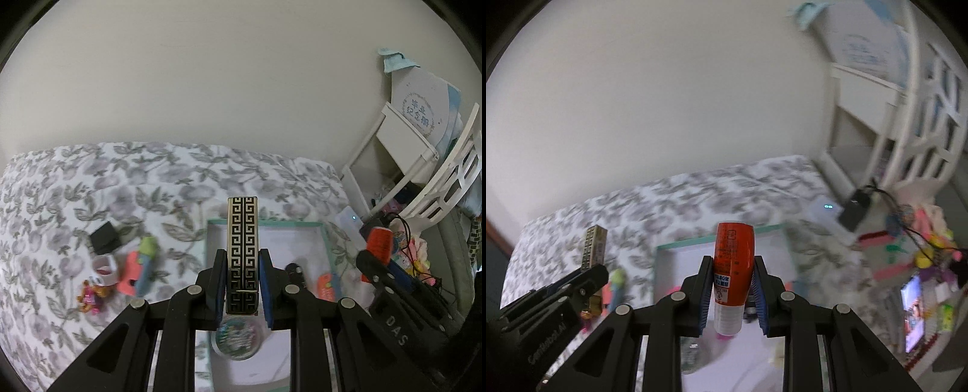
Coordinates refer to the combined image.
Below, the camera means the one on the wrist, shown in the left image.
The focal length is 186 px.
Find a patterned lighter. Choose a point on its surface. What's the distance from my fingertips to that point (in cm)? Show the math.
Where the fingertips would meet: pixel (239, 256), depth ≈ 13.1 cm
Patterned lighter: pixel (242, 253), depth ≈ 11.2 cm
Forward = object depth - fingertip depth = 11.2 - 13.1 = -1.9 cm
Right of the fingertips ≈ 0.2 cm
Down from the fingertips ≈ -0.6 cm
Straight-line distance = √(forward² + right² + down²) = √((-1.9)² + 0.2² + (-0.6)²) = 2.0 cm
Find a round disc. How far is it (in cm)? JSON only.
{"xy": [238, 341], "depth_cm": 20.4}
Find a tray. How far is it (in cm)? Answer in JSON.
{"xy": [265, 224], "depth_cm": 33.0}
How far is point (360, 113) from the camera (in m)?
0.40
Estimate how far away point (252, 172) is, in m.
0.43
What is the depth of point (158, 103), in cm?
35.9
